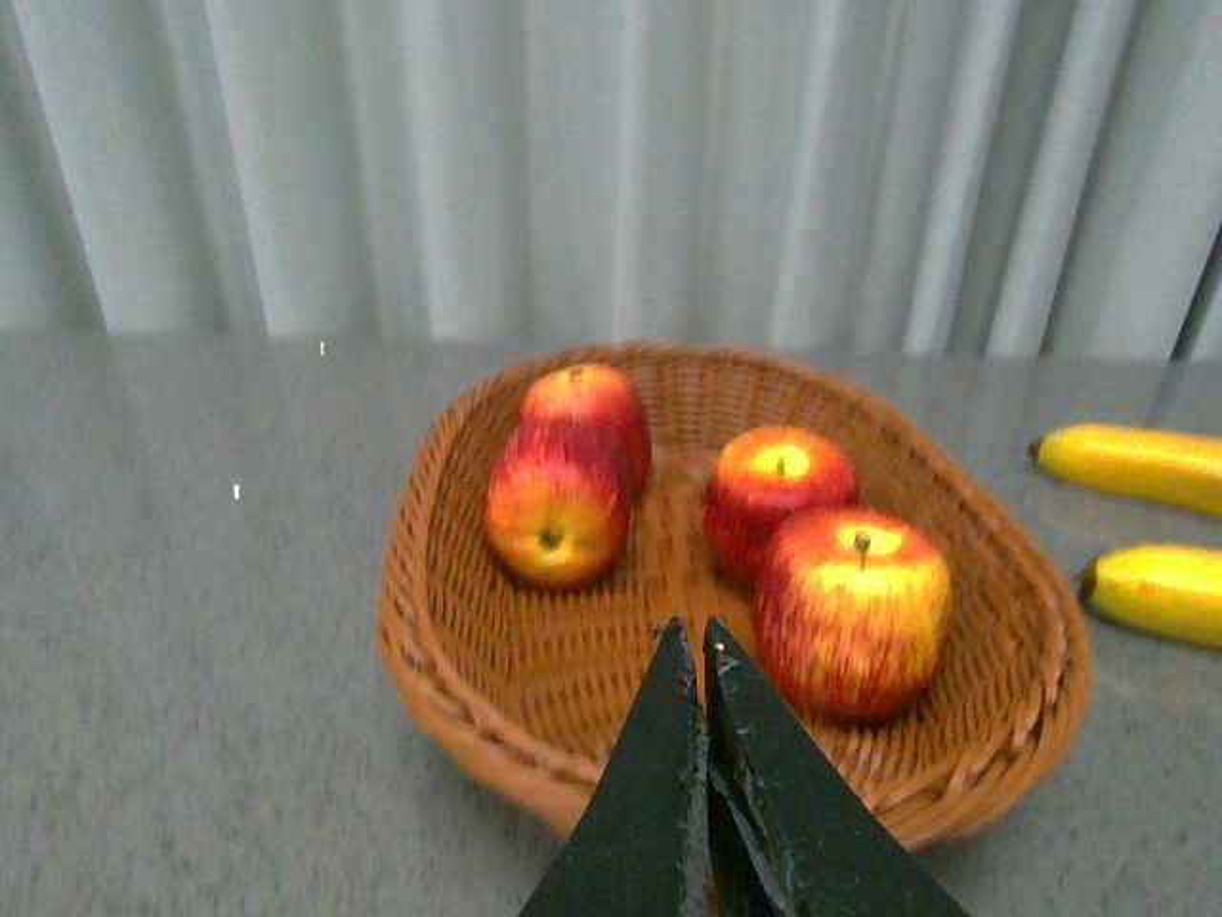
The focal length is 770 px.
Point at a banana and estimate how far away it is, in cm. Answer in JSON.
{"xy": [1165, 467], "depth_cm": 43.4}
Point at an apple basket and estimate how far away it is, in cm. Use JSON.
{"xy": [520, 677], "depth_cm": 29.3}
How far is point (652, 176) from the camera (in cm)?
61.5
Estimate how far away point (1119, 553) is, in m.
0.35
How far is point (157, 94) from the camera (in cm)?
61.7
